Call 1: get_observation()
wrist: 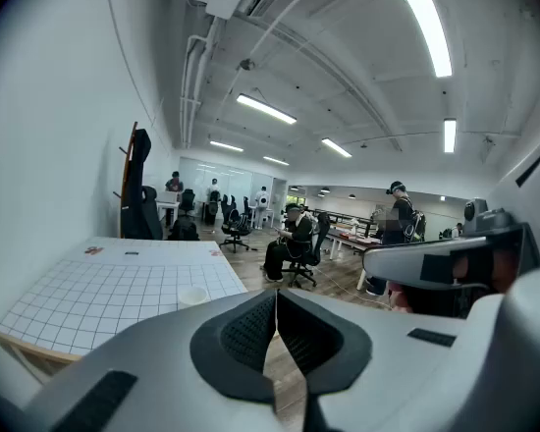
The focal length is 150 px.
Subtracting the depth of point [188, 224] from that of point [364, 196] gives 3.65 metres.
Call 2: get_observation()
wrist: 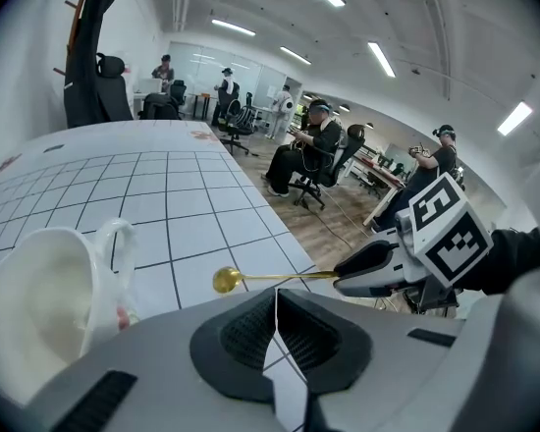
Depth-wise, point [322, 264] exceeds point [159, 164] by 0.95 metres.
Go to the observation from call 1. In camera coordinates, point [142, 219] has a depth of 1.10 metres.
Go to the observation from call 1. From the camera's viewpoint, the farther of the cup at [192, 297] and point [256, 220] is point [256, 220].
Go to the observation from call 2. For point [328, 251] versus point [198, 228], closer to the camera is point [198, 228].
